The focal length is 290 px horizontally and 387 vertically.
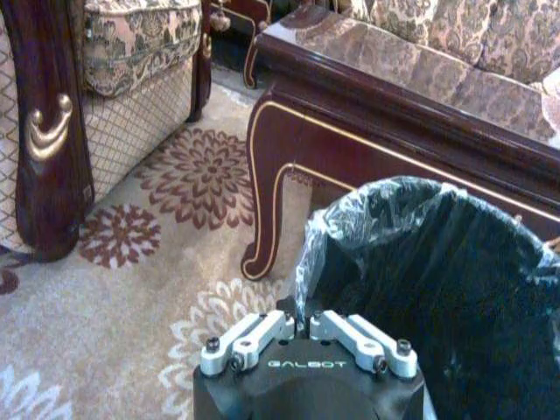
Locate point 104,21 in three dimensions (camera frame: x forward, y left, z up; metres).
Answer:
(0.636, 0.404, 0.319)

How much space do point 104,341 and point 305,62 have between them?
0.617 metres

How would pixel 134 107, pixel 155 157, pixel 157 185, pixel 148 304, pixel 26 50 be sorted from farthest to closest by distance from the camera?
pixel 155 157
pixel 157 185
pixel 134 107
pixel 148 304
pixel 26 50

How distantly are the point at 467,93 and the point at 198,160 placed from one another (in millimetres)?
929

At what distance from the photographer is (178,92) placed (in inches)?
43.30

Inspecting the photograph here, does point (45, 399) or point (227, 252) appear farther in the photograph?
point (227, 252)

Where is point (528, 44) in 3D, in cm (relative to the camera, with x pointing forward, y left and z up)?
(186.1, -161.4, 81.8)

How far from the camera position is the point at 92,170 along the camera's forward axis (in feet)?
2.466

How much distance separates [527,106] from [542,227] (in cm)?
25.9

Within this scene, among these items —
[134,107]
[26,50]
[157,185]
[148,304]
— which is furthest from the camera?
[157,185]

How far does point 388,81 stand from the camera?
54.5 centimetres

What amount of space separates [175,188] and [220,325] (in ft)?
1.531

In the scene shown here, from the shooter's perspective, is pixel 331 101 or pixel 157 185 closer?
pixel 331 101

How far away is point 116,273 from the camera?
732 mm

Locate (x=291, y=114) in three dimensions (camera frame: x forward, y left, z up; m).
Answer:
(0.615, -0.017, 0.157)

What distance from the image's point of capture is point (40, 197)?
1.993 feet

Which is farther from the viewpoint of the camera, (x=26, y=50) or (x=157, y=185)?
(x=157, y=185)

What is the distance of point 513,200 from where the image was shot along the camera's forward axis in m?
0.600

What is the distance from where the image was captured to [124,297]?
0.693 metres

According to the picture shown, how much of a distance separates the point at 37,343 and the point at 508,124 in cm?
101.9

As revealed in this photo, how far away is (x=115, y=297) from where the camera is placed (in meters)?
0.688

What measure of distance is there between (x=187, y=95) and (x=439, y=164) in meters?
0.985

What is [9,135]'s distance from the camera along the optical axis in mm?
541
